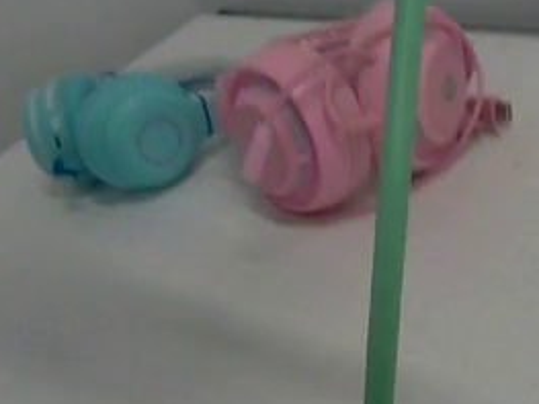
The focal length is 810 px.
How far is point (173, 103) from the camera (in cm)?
57.1
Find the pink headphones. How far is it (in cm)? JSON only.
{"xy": [302, 111], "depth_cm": 45.7}
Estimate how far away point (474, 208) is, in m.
0.488
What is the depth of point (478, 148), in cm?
53.4
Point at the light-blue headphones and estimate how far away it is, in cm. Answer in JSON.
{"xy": [128, 132], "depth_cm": 55.4}
